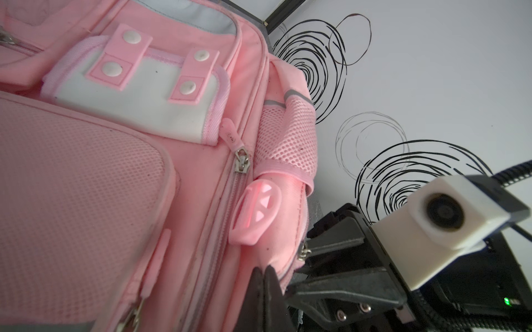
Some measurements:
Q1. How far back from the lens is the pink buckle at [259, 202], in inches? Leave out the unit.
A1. 4.3

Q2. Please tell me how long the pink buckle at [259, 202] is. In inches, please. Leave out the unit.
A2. 1.5

